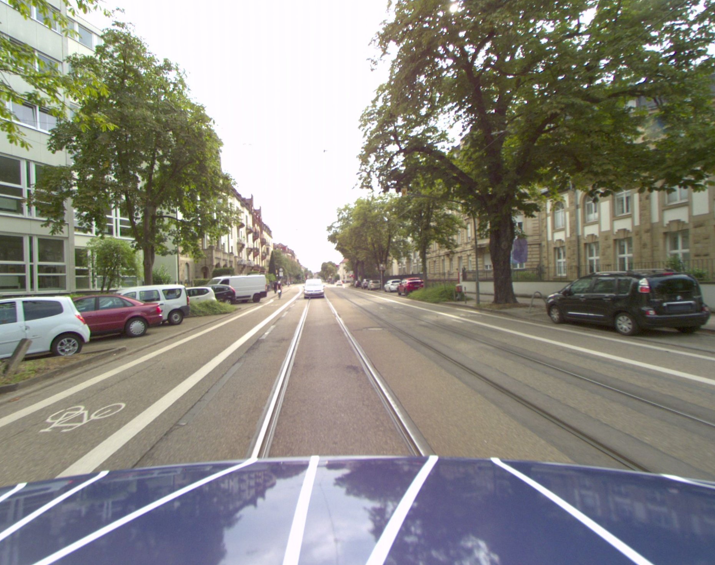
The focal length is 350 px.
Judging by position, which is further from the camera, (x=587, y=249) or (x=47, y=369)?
(x=587, y=249)

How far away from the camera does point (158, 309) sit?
10.9 m

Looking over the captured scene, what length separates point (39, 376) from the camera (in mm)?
5703

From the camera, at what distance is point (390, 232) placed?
4327 centimetres

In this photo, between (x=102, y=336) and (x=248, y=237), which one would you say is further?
(x=248, y=237)

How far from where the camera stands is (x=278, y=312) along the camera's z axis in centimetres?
1892

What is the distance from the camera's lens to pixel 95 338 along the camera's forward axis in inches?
367

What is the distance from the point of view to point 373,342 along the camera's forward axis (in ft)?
30.0

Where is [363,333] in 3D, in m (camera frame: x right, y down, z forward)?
(0.12, 1.53, 10.57)

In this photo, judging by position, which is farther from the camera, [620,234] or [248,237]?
[248,237]

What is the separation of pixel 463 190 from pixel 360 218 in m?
27.2

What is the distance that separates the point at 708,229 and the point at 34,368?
87.5 ft

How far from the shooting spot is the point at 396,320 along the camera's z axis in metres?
13.6

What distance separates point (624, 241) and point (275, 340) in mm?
24144

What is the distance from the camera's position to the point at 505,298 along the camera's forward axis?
56.4ft

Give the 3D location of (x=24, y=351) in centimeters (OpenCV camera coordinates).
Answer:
(-573, 119, 538)

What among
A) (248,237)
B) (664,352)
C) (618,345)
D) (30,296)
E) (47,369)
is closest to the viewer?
(47,369)

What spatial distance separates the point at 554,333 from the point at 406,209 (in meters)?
18.5

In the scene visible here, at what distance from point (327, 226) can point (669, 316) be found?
5692 cm

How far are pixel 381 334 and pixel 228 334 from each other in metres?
5.08

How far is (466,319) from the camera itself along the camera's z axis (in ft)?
46.4

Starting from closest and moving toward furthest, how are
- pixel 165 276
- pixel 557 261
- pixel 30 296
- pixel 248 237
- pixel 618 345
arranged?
1. pixel 618 345
2. pixel 30 296
3. pixel 165 276
4. pixel 557 261
5. pixel 248 237

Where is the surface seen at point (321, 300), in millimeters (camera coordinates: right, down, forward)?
(-3001, 1419, 27315)
